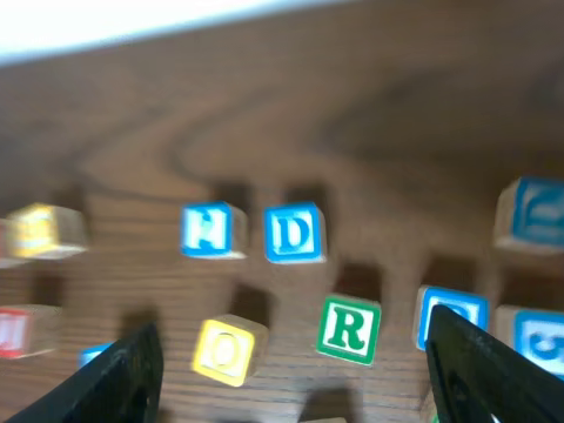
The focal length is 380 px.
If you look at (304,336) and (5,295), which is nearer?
(304,336)

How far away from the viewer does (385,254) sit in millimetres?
229

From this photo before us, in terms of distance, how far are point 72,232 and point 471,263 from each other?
0.265m

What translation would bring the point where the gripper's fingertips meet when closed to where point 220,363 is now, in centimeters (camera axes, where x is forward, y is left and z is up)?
(11.6, 3.5, -5.0)

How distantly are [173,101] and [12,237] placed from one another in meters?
0.155

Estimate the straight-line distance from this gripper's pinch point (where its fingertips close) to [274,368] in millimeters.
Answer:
152

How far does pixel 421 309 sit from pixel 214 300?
5.08 inches

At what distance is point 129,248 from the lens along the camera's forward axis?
0.273 metres

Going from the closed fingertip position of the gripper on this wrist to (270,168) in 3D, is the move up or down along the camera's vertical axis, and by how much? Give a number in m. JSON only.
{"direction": "up", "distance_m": 0.063}

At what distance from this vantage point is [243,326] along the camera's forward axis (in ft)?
0.724

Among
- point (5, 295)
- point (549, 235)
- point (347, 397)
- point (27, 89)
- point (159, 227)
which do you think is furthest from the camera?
point (27, 89)

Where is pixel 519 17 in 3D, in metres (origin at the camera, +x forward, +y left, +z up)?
(0.233, -0.148, 0.121)

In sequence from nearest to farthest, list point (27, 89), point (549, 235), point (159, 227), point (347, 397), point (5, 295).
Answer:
point (549, 235) → point (347, 397) → point (159, 227) → point (5, 295) → point (27, 89)

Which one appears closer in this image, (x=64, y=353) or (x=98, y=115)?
(x=64, y=353)

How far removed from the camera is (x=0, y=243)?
0.269 meters

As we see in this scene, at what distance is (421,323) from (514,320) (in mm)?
42

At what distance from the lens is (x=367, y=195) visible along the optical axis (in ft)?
0.781

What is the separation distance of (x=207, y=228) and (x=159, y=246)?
0.059m

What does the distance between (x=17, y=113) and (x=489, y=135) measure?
36.6 centimetres

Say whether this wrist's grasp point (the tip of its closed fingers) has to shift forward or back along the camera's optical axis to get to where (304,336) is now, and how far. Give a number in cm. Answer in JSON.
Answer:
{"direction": "forward", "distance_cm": 13.7}

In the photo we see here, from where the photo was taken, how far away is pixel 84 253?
282 millimetres

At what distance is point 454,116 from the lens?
0.764 feet

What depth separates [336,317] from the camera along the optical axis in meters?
0.200

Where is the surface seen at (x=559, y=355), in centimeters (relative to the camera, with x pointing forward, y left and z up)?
(17.2, -12.7, -6.6)

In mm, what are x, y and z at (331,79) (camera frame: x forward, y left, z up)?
(257, -34, 89)

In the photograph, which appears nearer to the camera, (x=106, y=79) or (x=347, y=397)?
(x=347, y=397)

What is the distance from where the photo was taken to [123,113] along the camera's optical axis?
29.5 cm
